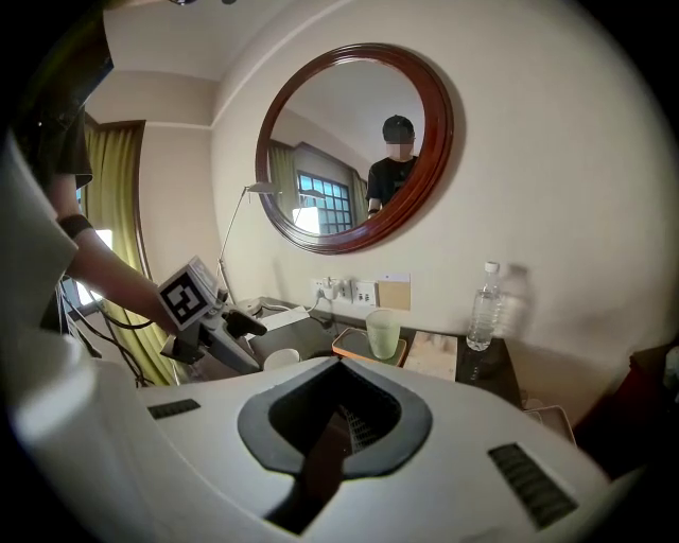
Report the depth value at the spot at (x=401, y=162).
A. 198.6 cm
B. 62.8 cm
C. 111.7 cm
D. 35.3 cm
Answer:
D
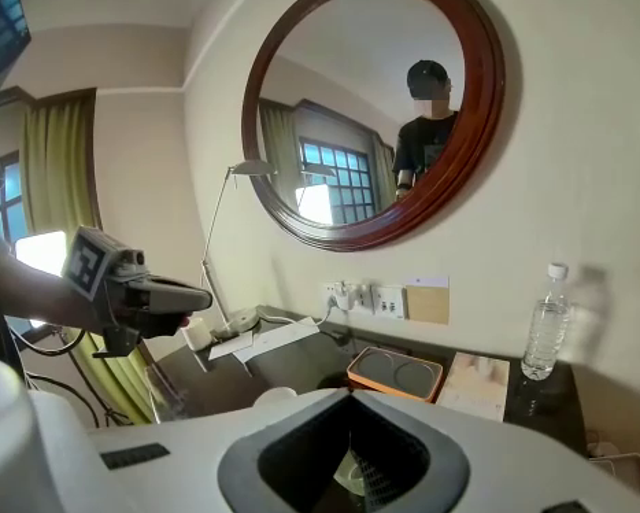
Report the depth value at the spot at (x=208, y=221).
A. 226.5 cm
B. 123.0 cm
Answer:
B
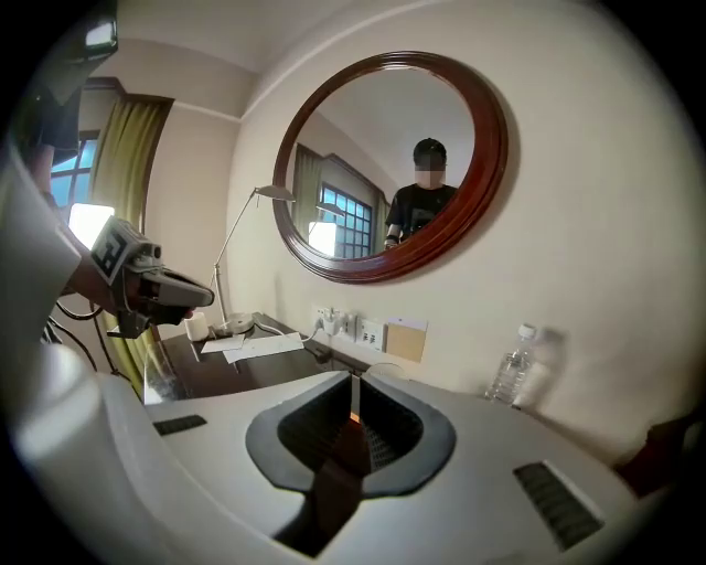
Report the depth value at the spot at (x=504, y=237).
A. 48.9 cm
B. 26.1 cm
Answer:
B
